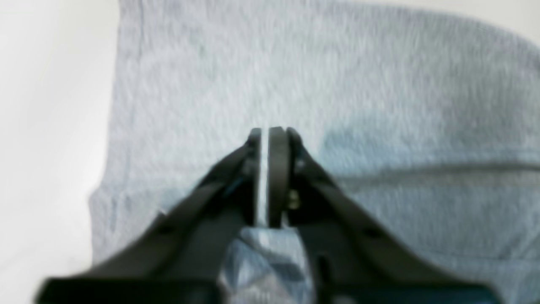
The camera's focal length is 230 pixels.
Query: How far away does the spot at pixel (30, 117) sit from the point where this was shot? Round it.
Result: approximately 0.19 m
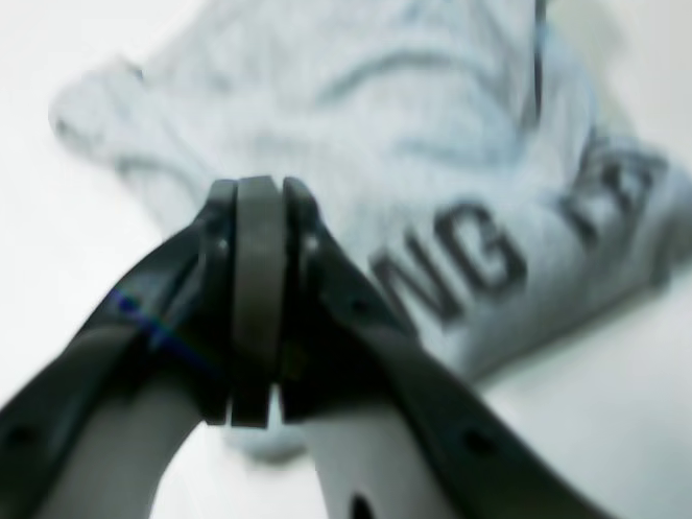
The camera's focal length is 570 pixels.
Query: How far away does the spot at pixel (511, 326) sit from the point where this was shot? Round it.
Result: approximately 0.23 m
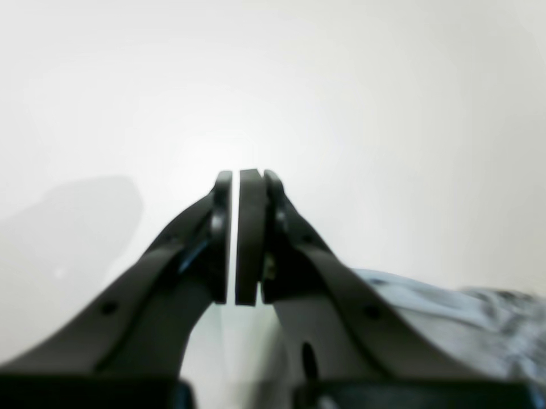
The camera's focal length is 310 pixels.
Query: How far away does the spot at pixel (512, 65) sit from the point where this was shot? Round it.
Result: approximately 0.39 m
